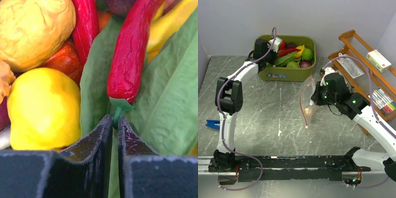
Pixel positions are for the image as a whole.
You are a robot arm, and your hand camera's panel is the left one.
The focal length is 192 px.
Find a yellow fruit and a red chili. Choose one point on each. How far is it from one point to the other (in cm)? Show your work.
Yellow fruit: at (44, 106), depth ≈ 14.9 cm
Red chili: at (129, 52), depth ≈ 14.1 cm
Offset in the image plane ≈ 7.7 cm
Depth offset = 14.9 - 14.1 = 0.8 cm
Total distance = sqrt(offset in the image plane^2 + depth offset^2) = sqrt(7.7^2 + 0.8^2) = 7.7 cm
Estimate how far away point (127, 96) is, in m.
0.136
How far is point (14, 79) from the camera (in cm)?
15.8
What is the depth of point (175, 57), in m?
0.140
